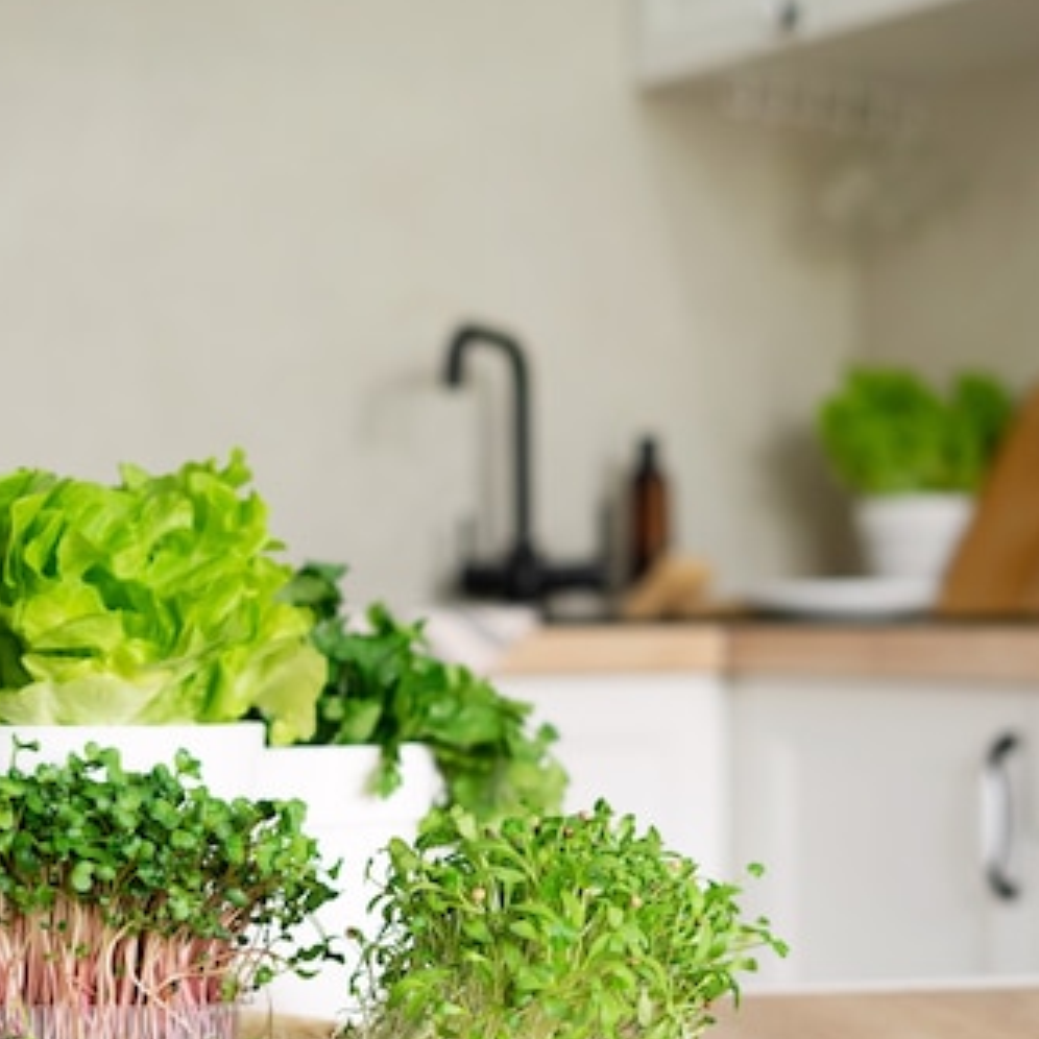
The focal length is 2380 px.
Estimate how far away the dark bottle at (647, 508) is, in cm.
346.3
